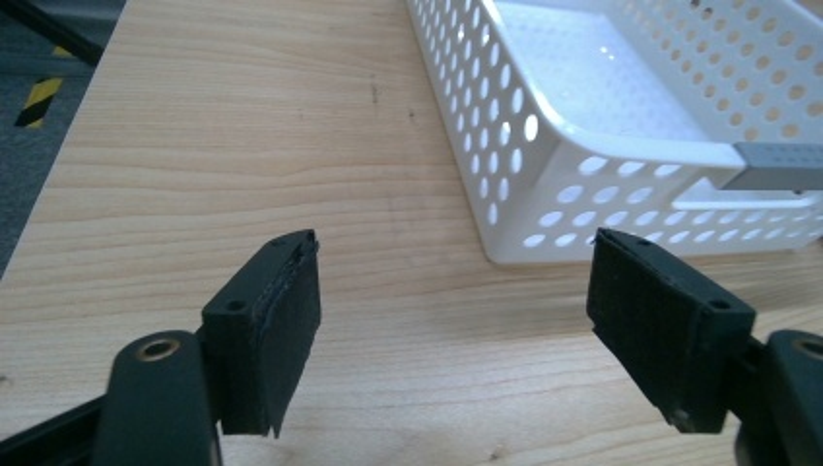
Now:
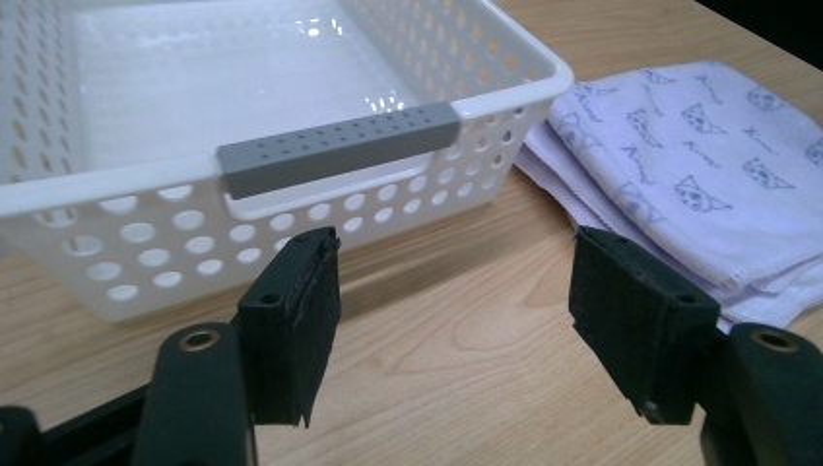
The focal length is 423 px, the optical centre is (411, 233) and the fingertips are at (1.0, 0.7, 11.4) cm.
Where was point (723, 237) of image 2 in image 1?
out of view
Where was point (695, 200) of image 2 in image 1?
out of view
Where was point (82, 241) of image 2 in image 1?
[570, 190]
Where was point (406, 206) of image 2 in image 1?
[748, 233]
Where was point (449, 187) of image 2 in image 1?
[791, 225]
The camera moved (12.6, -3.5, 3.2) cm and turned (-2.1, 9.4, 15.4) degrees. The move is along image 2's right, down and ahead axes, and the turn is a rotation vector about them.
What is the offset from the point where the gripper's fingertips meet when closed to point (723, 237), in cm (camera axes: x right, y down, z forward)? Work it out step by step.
Match in image 1: out of view, so can't triangulate
Depth by eye ≈ 20.8 cm
Right of the camera ≈ 15.5 cm
Down from the camera ≈ 0.2 cm
From the fingertips = (right, down, depth) - fingertips = (15.5, 0.2, 20.8) - (1.0, 0.7, 11.4) = (14.5, -0.5, 9.4) cm
Would the fingertips close on that exact spot? no
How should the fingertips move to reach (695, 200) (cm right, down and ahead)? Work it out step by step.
Match in image 1: out of view, so can't triangulate
Depth by eye ≈ 22.7 cm
Right of the camera ≈ 15.4 cm
Down from the camera ≈ -1.8 cm
From the fingertips = (right, down, depth) - fingertips = (15.4, -1.8, 22.7) - (1.0, 0.7, 11.4) = (14.4, -2.5, 11.3) cm
Would the fingertips close on that exact spot? no
